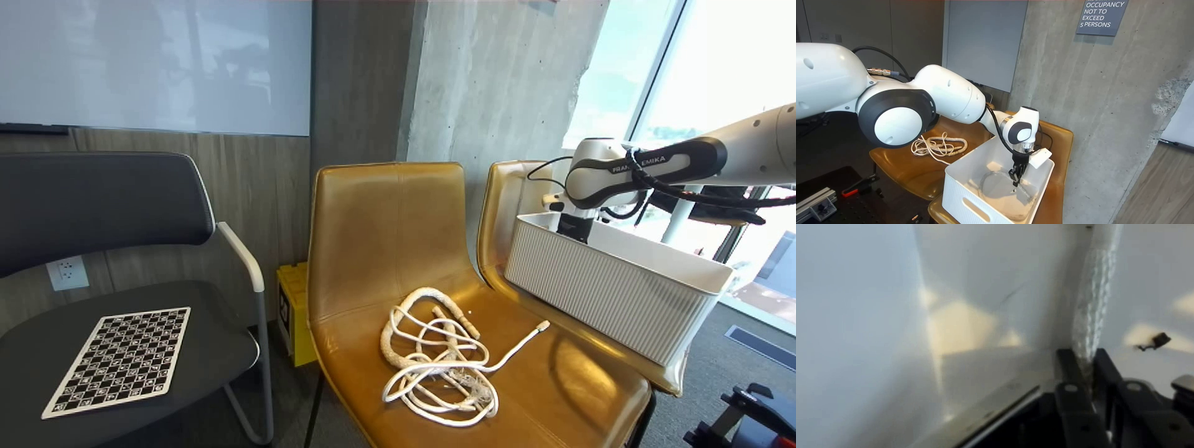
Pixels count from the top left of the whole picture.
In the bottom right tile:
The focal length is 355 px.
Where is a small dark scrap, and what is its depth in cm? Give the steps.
Location: (1161, 340)
Opposite edges: (1140, 350), (1168, 336)
Size in pixels = √((1168 − 1140)² + (350 − 336)²) = 31 px
True size ≈ 1.5 cm
Distance = focal length × true size / size in pixels = 355 × 1.5 / 31 = 17.2 cm
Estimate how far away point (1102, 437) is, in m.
0.09
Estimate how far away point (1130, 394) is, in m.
0.12
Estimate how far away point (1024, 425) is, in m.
0.12
